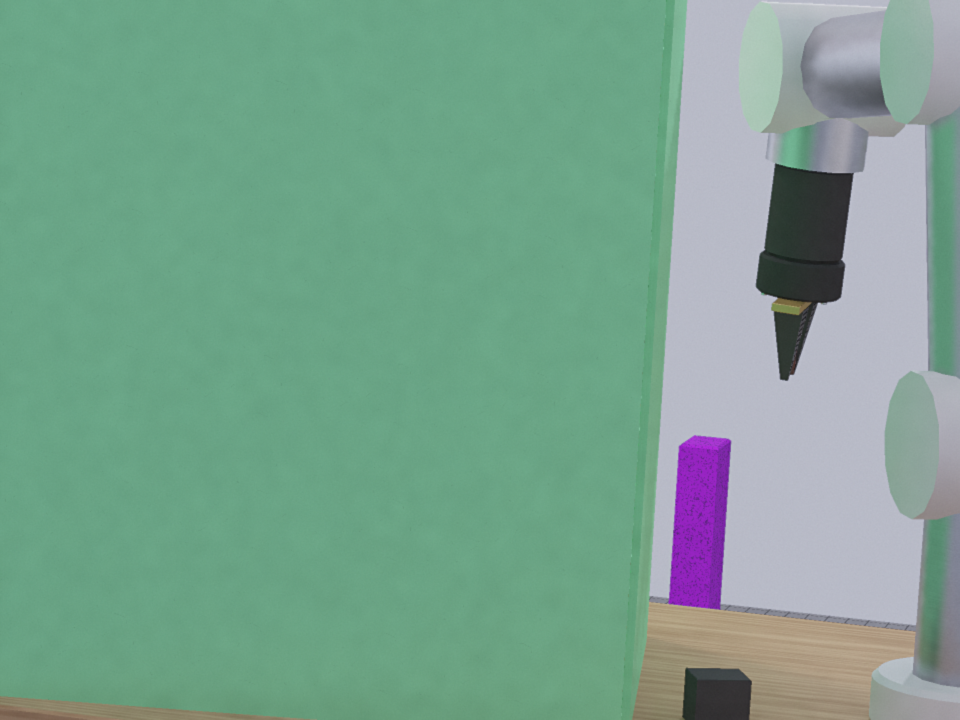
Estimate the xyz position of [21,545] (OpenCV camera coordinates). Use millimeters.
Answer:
(-292, 118, 2461)

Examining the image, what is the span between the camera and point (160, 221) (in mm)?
2425

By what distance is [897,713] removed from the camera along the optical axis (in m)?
2.497

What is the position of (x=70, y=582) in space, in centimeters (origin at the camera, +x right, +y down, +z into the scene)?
(-26.1, 14.2, 246.2)

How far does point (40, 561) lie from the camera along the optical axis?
2461mm

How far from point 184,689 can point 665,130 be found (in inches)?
18.52

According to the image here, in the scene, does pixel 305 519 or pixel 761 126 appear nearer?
pixel 305 519

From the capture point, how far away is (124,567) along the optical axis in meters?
2.457

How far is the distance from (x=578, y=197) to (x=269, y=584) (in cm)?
31.6

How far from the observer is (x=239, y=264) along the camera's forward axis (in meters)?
2.424

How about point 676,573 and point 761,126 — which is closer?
point 761,126

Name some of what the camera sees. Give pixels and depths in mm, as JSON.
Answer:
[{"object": "block", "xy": [716, 694], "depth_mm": 2490}]

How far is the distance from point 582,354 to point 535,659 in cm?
19.7

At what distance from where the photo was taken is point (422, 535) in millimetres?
2439

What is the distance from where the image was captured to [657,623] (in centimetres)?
281.1

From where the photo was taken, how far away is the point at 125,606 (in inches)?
96.89

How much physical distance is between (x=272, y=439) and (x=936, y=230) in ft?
1.485

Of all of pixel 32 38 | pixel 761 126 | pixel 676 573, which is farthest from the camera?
pixel 676 573
